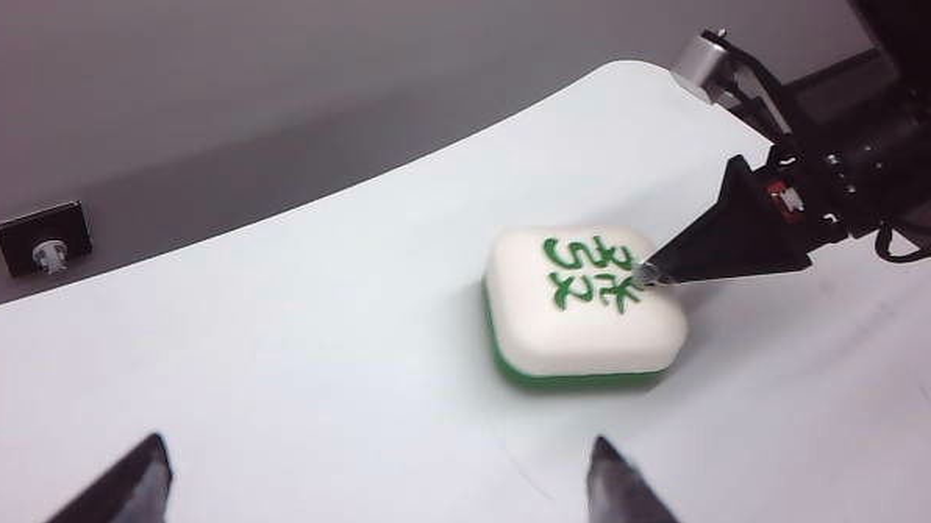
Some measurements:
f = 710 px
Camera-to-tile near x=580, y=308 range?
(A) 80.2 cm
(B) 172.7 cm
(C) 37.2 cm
(C)
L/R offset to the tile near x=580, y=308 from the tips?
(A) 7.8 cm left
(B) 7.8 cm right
(B)
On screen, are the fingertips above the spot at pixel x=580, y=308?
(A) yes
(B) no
(B)
